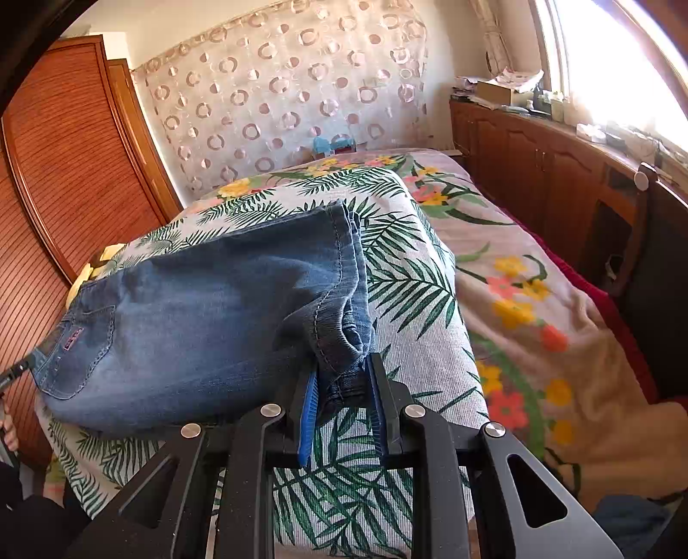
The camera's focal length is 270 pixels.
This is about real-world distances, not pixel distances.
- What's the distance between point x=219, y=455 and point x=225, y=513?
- Approx. 2.5cm.
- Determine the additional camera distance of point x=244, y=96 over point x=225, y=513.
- Approx. 147.9cm.
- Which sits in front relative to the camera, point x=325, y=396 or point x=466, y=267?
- Point x=325, y=396.
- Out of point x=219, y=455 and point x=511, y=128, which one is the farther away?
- Point x=511, y=128.
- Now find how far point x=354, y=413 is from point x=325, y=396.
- Approx. 4.7cm.
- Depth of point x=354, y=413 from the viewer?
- Approx. 14.7cm.
